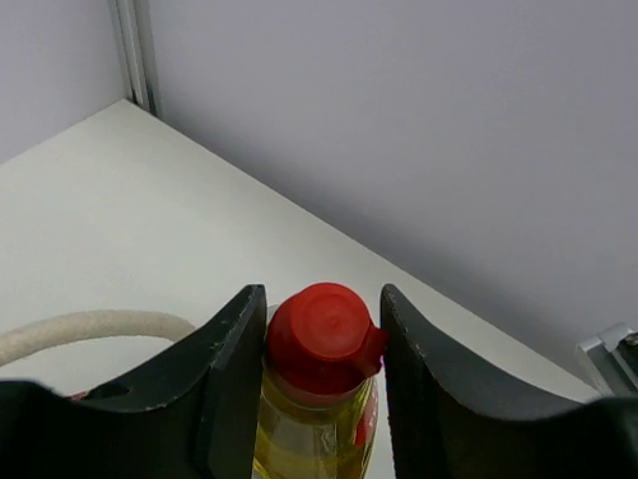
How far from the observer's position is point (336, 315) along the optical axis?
0.128 m

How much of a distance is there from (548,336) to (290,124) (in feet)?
1.119

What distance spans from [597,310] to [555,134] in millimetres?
175

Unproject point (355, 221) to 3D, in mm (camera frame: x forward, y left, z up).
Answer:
(560, -41, 21)

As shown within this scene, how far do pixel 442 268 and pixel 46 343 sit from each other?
0.379 metres

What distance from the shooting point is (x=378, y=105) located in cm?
44.7

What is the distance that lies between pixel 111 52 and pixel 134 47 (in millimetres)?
28

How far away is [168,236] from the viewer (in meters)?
0.502

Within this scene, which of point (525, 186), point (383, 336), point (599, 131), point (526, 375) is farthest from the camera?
point (526, 375)

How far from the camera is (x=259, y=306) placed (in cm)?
13.0

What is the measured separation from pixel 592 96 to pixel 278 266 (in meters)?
0.305

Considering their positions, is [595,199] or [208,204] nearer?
[595,199]

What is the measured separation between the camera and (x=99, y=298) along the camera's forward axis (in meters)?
0.447

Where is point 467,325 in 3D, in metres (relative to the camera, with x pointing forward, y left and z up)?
(0.485, -0.145, -0.084)

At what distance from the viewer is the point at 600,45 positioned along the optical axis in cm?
31.8

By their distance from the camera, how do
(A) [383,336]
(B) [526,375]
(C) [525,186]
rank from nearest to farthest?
(A) [383,336] → (C) [525,186] → (B) [526,375]

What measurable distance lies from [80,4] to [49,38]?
5.0cm

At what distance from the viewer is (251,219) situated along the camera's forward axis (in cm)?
53.1

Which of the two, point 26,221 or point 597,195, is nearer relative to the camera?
point 597,195

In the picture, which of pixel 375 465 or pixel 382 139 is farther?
pixel 382 139

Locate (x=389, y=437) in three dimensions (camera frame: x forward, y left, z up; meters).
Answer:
(0.405, -0.057, -0.161)

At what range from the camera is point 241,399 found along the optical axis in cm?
10.6

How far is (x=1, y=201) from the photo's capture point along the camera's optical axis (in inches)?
19.69
